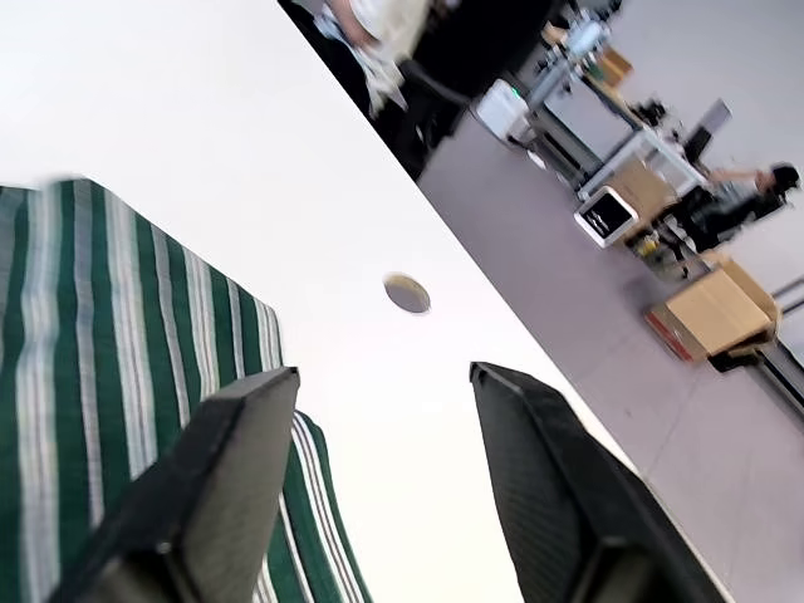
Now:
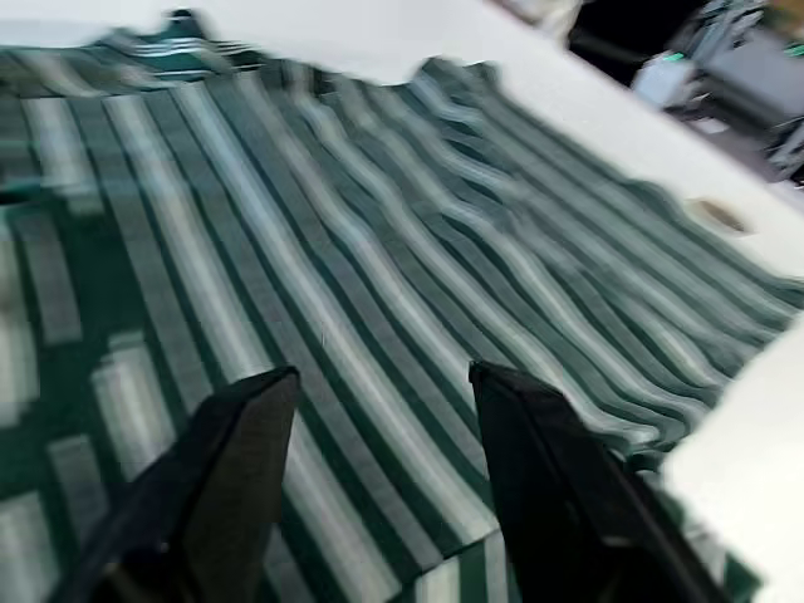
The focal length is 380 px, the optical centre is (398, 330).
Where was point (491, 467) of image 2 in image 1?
on the gripper
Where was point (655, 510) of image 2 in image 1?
on the gripper
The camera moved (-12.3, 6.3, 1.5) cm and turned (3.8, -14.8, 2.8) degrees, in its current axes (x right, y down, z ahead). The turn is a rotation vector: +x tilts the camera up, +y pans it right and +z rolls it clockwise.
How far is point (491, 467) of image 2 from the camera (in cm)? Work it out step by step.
Match in image 1: it moves with the camera, so can't triangulate
Depth ≈ 8.9 cm
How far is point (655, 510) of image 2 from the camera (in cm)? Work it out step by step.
Match in image 1: it moves with the camera, so can't triangulate
Depth ≈ 5.6 cm
